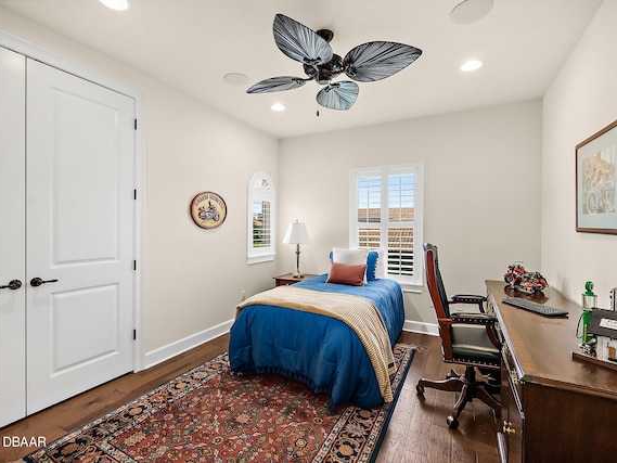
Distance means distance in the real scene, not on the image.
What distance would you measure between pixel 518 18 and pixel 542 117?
1.70m

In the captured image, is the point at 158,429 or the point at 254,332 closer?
the point at 158,429

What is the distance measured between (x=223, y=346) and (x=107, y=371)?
115 cm

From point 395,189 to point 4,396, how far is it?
421cm

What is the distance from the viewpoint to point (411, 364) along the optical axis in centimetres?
302

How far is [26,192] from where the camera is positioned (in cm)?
212

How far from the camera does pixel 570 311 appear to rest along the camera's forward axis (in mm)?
1903

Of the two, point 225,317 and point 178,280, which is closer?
point 178,280

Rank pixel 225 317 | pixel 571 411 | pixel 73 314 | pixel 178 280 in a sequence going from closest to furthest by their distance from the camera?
pixel 571 411, pixel 73 314, pixel 178 280, pixel 225 317

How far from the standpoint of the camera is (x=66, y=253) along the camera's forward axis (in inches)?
92.7

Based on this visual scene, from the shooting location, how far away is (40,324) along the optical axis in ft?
7.21

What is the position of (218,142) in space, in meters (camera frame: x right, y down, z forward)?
(-1.13, -1.11, 3.76)

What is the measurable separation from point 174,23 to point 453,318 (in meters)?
2.86

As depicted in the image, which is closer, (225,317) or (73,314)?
(73,314)

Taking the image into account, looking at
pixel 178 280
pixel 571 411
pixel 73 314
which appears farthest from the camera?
pixel 178 280

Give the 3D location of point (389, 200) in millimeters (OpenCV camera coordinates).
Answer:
(1113, -431, 4151)

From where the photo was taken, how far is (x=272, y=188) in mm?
4815

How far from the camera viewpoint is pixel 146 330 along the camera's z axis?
2.93 m

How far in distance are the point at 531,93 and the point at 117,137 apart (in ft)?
13.7

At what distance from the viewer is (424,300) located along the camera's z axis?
3.92 m

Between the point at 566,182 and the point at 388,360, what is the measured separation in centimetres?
211

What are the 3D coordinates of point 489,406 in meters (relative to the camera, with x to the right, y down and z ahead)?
(1.29, 1.25, 2.17)

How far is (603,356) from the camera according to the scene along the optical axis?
1123 millimetres
